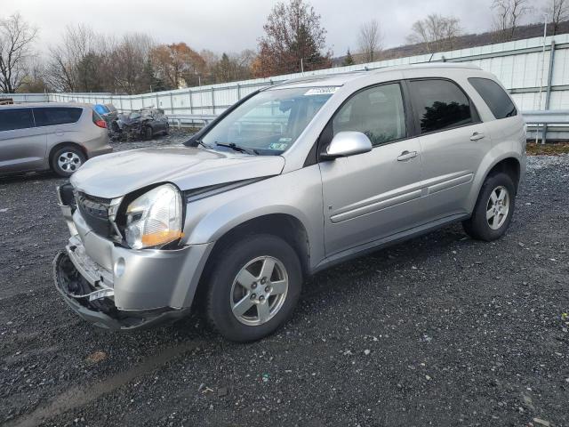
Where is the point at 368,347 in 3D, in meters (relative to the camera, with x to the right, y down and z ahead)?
(0.56, 0.90, 2.96)

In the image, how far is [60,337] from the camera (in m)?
3.24

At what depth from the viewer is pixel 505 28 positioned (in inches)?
1379

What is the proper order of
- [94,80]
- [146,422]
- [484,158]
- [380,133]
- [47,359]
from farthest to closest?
1. [94,80]
2. [484,158]
3. [380,133]
4. [47,359]
5. [146,422]

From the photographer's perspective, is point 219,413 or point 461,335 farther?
point 461,335

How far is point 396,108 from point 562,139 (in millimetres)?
8721

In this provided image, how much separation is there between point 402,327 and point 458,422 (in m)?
0.95

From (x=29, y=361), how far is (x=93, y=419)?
34.2 inches

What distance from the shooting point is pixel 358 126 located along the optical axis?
3.54 metres

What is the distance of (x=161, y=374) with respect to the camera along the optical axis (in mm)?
2775

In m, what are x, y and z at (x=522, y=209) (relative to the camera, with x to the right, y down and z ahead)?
(3.23, -0.05, 6.00)

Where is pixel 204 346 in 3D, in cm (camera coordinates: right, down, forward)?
(-55, 92, 304)

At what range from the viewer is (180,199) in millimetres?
2607

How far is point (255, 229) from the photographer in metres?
3.01

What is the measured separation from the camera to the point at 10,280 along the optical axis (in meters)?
4.35

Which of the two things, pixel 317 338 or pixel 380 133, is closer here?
pixel 317 338

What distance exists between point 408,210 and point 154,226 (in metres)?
2.22

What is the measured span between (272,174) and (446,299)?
1802 mm

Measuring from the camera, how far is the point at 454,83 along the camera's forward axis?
169 inches

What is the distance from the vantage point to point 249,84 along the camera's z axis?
21906mm

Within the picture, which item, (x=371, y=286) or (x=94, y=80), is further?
(x=94, y=80)

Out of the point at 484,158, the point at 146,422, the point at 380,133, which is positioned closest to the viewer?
the point at 146,422

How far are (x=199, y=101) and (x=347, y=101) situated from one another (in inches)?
934
